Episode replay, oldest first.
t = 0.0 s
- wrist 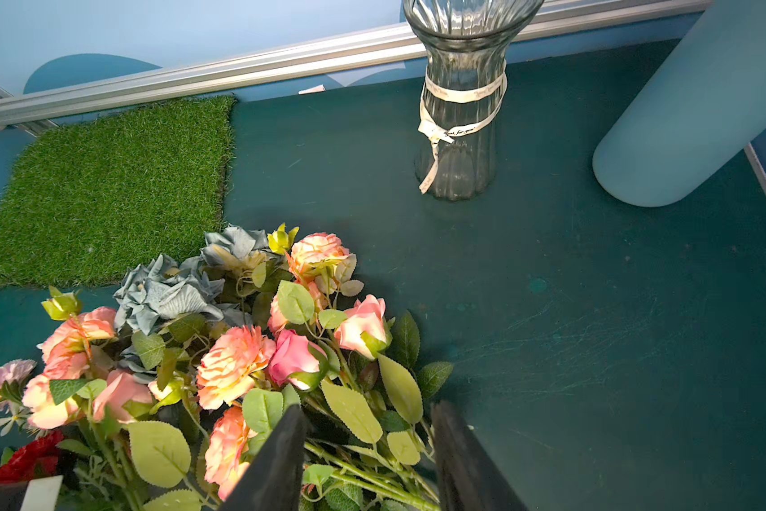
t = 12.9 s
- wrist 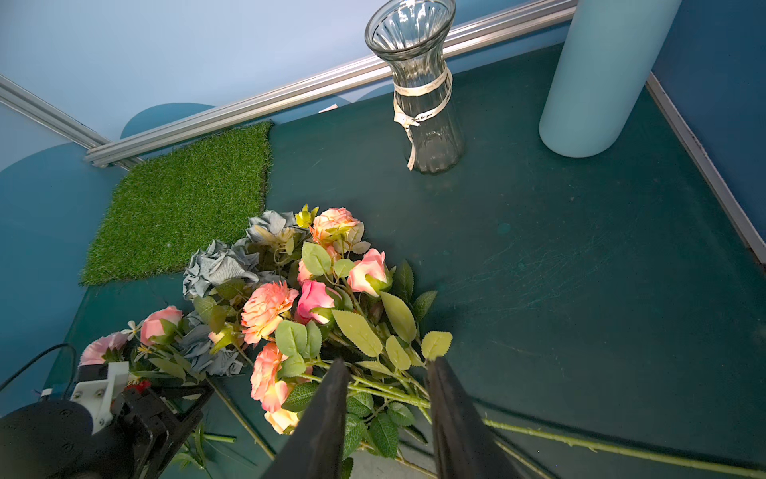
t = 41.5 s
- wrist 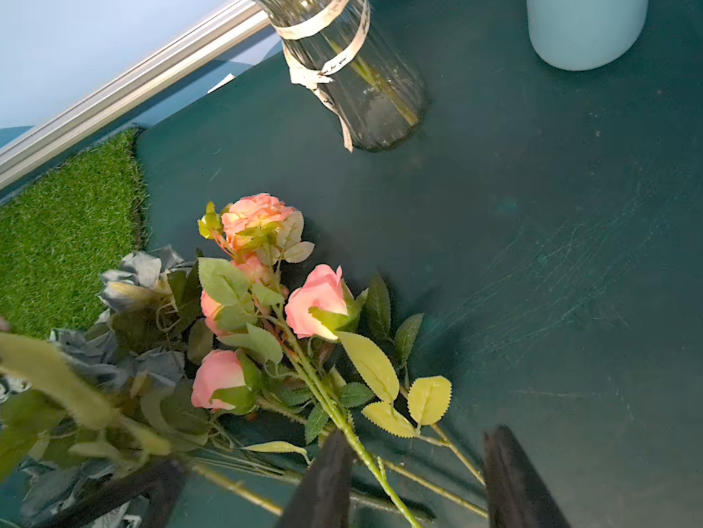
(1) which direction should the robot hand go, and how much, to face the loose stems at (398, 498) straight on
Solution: Pointing the fingers straight at the loose stems at (398, 498) calls for a shift of 0.014 m left and 0.228 m down.
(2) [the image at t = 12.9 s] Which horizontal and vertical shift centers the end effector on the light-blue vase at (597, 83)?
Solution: The alignment correction needed for the light-blue vase at (597, 83) in the gripper's own frame is 0.229 m right and 0.089 m up.
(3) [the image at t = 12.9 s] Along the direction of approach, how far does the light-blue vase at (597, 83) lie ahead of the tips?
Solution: Projected onto the approach axis, the distance from the fingertips to the light-blue vase at (597, 83) comes to 0.269 m.
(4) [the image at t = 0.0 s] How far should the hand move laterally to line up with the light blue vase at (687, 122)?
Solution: The TCP must translate sideways to align with the light blue vase at (687, 122), by 0.257 m right.
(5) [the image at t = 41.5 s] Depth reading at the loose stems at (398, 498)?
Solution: The camera sees the loose stems at (398, 498) at a depth of 0.316 m.
